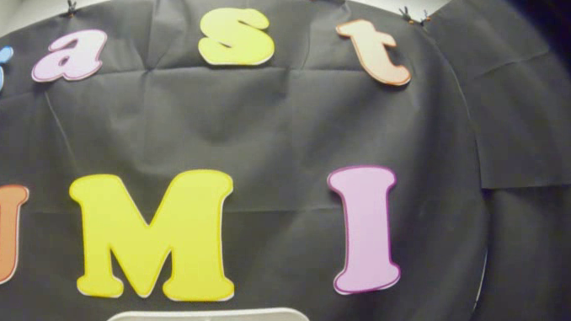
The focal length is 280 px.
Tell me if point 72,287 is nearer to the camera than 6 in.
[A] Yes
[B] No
B

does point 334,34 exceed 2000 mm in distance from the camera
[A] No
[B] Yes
A

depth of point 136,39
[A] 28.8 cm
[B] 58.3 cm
B

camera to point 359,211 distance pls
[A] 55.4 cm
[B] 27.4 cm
A

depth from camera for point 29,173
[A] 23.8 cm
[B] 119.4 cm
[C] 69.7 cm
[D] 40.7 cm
D

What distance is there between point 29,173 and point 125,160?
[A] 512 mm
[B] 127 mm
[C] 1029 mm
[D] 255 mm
D

